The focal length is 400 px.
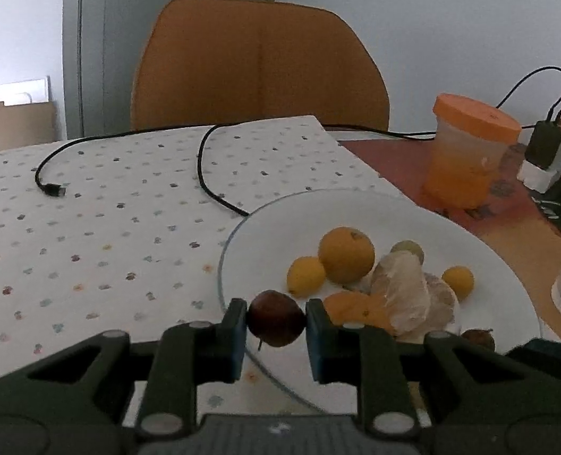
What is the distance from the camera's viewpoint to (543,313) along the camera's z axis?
11.23 inches

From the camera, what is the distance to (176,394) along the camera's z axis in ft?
0.232

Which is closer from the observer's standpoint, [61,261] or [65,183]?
[61,261]

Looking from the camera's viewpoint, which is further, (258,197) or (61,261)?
(258,197)

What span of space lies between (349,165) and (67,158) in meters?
0.317

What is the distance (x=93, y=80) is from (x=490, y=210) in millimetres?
1528

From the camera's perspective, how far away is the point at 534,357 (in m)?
0.134

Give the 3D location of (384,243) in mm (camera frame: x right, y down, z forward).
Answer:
(82, 13, 305)

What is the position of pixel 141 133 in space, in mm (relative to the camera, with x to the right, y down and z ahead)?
(-168, -113, 448)

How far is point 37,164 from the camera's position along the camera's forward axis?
1.181 ft

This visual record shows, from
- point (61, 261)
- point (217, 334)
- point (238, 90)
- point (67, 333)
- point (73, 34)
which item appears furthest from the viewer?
point (73, 34)

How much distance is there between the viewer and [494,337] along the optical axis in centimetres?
22.9

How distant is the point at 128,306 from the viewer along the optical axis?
0.766 feet

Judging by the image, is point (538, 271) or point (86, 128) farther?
point (86, 128)

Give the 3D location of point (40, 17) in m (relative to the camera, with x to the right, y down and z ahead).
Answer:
(-0.934, -0.806, 1.166)

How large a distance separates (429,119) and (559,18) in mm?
466

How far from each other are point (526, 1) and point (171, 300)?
900 millimetres

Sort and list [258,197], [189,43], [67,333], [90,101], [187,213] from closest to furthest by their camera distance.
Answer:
[67,333] < [187,213] < [258,197] < [189,43] < [90,101]

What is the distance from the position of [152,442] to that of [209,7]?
698 mm

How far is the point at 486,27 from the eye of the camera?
75.1 centimetres

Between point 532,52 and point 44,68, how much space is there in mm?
1641

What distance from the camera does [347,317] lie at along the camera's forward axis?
203mm

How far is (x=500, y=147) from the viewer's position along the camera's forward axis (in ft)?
1.212
